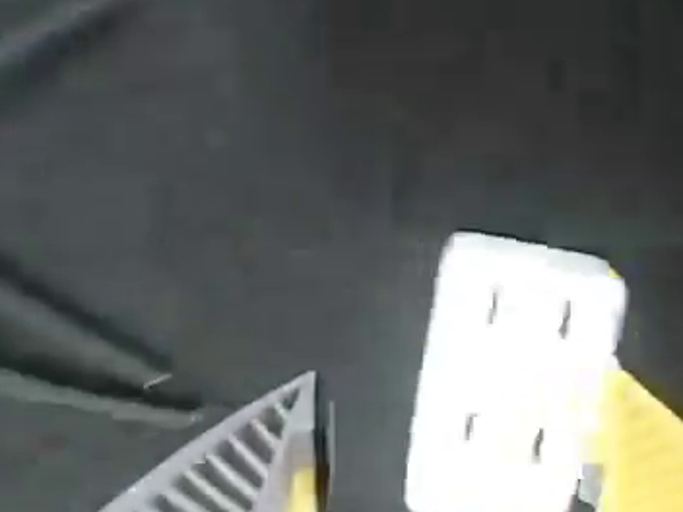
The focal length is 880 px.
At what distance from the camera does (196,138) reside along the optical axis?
173 mm

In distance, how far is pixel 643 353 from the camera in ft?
0.538

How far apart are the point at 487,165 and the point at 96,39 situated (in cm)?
8.0

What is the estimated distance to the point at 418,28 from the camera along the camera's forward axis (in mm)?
162

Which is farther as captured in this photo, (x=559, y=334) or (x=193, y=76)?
(x=193, y=76)

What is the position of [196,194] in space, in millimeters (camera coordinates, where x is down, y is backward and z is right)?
(-12, -175, -29)

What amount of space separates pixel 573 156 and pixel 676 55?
24 millimetres

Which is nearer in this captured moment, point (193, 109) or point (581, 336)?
point (581, 336)

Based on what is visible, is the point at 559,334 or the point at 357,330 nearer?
the point at 559,334

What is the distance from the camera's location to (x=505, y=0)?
15.8 centimetres

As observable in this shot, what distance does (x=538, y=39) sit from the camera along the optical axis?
6.23 inches

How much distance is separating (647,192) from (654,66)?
0.073ft

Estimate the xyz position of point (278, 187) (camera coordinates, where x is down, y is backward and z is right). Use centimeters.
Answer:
(-1.3, -17.2, -1.2)

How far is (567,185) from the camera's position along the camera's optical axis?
0.162 metres

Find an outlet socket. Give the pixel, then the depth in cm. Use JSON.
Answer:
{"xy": [522, 365], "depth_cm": 12.6}

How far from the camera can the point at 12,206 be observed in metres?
0.183

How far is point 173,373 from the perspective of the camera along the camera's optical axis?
183 mm

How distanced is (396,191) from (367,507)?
65 mm
